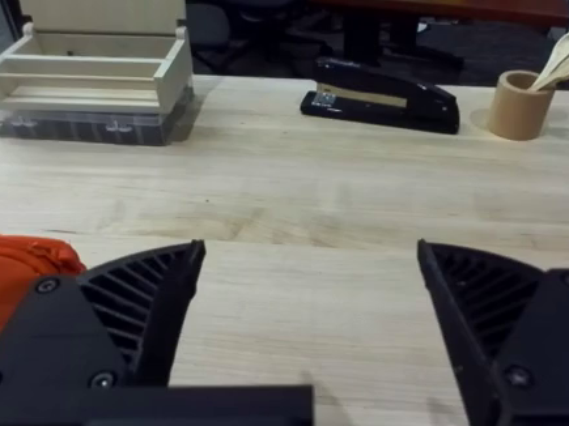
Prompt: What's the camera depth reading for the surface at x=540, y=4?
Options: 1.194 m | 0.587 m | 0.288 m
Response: 1.194 m

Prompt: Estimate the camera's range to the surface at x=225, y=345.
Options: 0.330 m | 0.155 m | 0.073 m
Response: 0.330 m

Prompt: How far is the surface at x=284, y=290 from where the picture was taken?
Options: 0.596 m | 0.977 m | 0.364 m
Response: 0.364 m

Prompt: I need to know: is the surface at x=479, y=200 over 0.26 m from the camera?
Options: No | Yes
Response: Yes

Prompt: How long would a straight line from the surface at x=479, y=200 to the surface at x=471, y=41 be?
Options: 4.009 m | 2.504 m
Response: 2.504 m

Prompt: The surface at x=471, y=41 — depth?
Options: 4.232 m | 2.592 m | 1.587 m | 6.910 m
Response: 2.592 m

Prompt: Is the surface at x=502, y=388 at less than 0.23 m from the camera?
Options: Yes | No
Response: Yes

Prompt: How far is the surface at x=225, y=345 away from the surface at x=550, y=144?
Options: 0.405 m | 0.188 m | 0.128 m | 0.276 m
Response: 0.405 m

